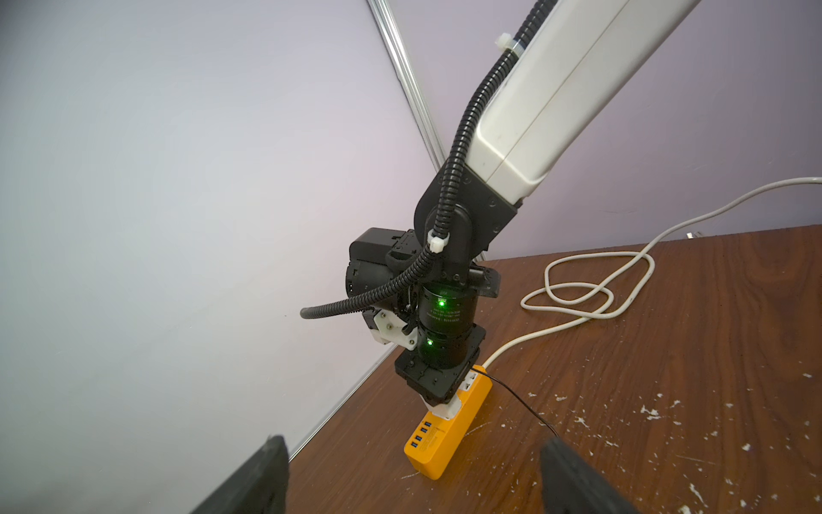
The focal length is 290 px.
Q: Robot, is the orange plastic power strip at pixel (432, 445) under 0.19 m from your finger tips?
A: Nope
